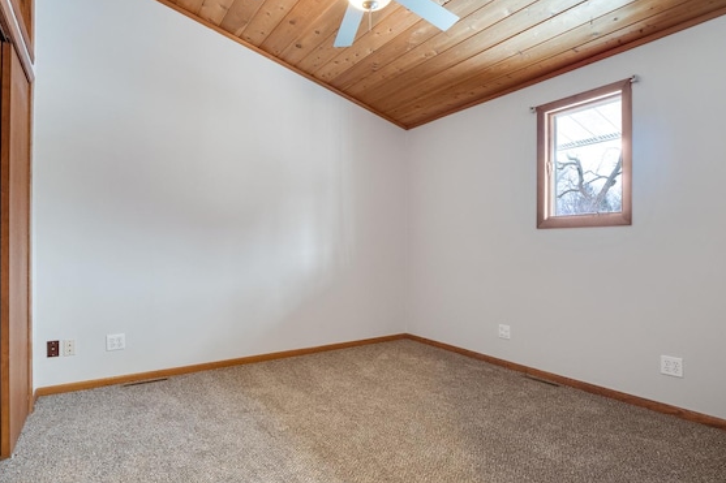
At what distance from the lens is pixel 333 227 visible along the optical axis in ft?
13.2

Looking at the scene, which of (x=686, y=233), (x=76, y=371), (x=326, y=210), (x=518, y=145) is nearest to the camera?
(x=686, y=233)

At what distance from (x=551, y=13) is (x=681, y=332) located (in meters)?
2.04

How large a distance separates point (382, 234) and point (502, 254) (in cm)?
132

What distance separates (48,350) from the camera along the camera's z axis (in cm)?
273

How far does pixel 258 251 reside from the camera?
357cm

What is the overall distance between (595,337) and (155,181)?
11.1 feet

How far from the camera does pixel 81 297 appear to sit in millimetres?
2846

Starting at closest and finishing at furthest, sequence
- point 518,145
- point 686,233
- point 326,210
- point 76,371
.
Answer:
point 686,233
point 76,371
point 518,145
point 326,210

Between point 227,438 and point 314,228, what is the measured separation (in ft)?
7.01

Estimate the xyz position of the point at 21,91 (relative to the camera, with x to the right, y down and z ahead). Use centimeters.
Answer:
(-192, -84, 233)

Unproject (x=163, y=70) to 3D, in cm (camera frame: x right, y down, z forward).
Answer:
(-154, -132, 321)

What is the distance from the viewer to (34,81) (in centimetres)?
270

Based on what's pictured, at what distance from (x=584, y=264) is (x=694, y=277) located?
633mm

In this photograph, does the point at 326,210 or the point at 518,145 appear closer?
the point at 518,145

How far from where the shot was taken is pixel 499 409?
2.49 meters

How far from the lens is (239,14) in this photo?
3189mm

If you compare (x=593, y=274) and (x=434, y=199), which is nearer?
(x=593, y=274)

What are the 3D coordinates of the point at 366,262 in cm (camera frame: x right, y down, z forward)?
(4, 22, 422)

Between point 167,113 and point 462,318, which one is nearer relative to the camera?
point 167,113

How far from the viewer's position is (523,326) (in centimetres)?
327

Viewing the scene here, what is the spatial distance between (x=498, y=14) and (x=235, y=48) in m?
2.15

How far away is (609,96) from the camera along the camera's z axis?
2789mm
